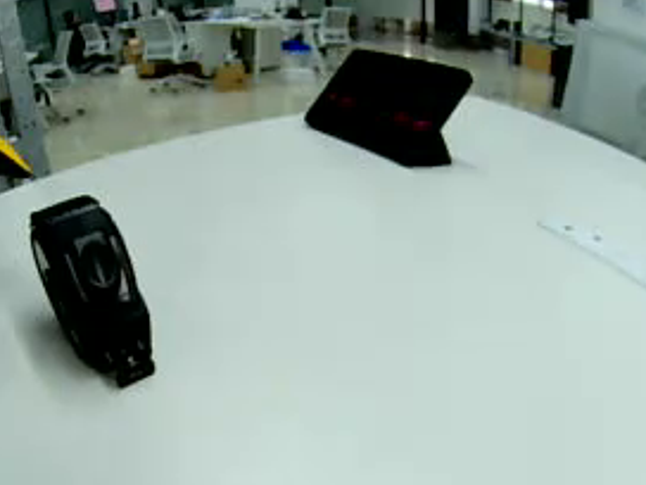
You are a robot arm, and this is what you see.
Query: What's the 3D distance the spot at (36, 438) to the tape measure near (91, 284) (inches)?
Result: Approximately 3.4 in
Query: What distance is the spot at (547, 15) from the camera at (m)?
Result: Approximately 4.947 m
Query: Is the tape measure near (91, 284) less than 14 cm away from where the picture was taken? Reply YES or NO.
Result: NO
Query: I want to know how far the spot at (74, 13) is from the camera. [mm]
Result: Approximately 5008 mm
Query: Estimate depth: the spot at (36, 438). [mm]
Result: Approximately 209 mm
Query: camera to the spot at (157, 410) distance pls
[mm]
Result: Approximately 237 mm
